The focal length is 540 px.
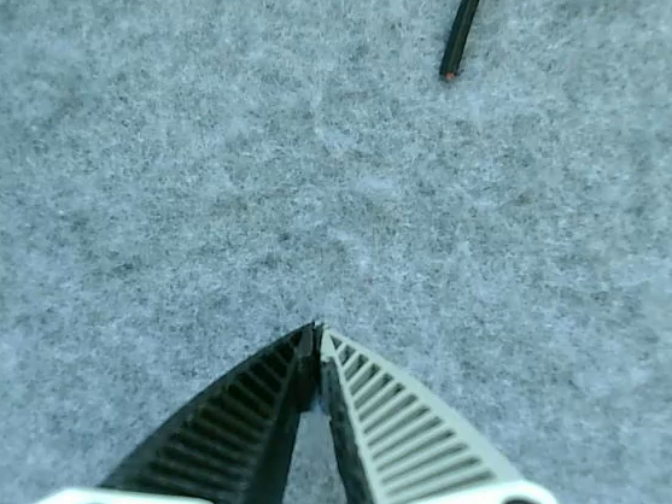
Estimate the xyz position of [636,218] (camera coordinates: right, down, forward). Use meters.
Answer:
(0.073, -0.008, 0.131)

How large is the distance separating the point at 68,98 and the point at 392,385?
114mm

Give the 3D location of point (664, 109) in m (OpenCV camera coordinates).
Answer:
(0.080, -0.035, 0.133)

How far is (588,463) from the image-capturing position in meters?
0.127

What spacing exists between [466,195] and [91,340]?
0.335 ft

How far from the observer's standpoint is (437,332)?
132 mm

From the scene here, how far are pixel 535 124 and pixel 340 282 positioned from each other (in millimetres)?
62

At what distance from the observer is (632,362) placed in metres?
0.128

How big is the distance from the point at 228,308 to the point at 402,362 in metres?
0.046

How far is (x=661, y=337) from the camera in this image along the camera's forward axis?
12.8cm

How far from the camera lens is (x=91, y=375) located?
140 mm

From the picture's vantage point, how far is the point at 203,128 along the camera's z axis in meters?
0.143

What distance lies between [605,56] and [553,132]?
0.076 feet

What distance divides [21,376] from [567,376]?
13.7cm

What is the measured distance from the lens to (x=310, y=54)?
142 mm

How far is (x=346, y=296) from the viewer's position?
135 millimetres

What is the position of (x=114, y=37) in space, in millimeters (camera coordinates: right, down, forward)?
(-59, -57, 147)

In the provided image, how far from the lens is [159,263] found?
141 millimetres
